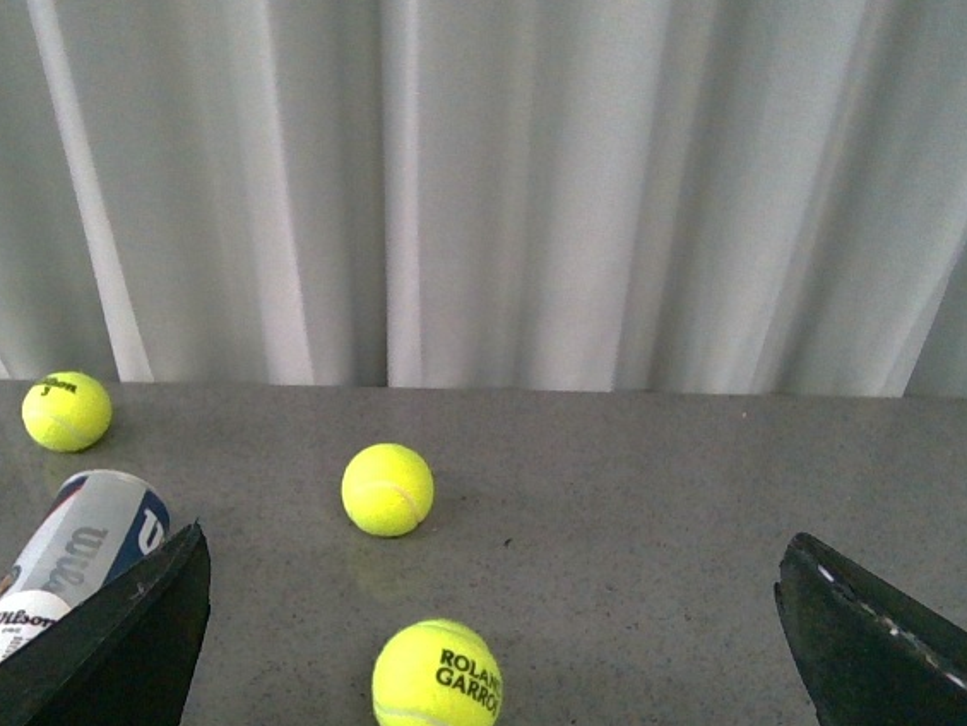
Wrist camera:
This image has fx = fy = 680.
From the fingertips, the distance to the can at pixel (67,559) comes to 0.36 meters.
